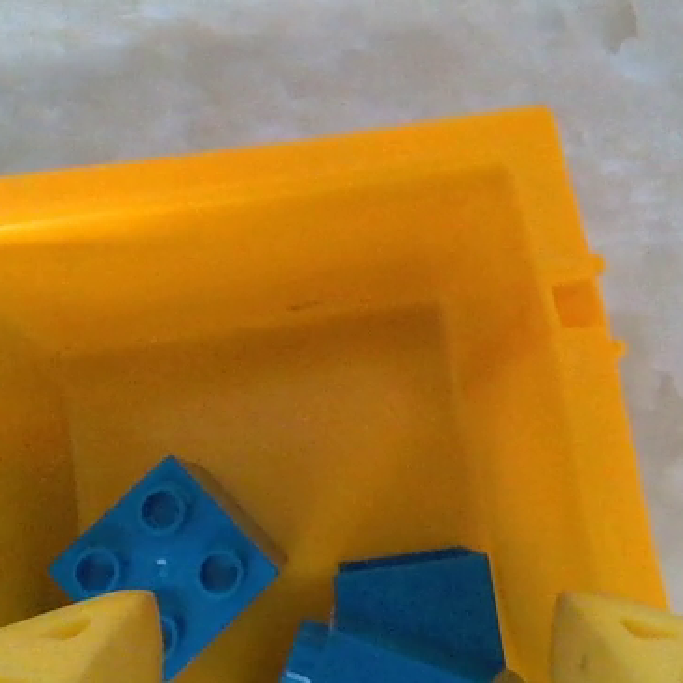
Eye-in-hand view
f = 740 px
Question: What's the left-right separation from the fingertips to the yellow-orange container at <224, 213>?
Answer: left by 21 millimetres

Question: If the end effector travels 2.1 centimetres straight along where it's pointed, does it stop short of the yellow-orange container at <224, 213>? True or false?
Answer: true

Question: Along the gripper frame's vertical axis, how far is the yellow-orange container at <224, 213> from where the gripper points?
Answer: up by 41 millimetres

